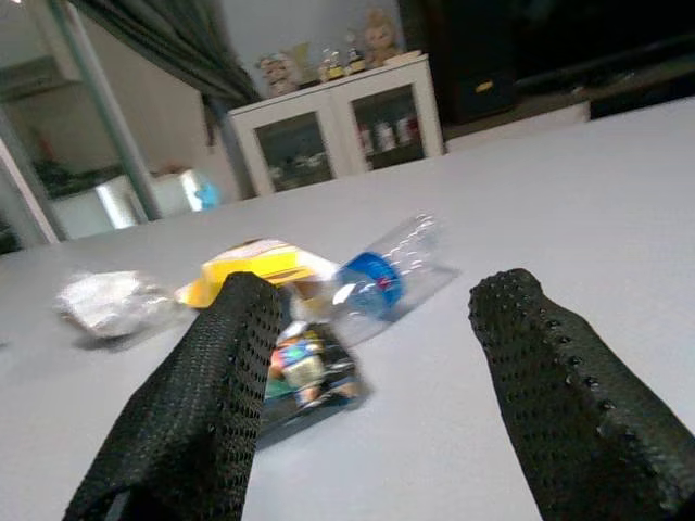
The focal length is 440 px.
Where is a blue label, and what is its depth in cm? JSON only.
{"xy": [367, 263], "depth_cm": 31.2}
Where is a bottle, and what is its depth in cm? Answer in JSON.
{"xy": [389, 270], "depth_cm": 30.9}
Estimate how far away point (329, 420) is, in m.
0.24
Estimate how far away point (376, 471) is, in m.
0.20
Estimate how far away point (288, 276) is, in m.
0.32
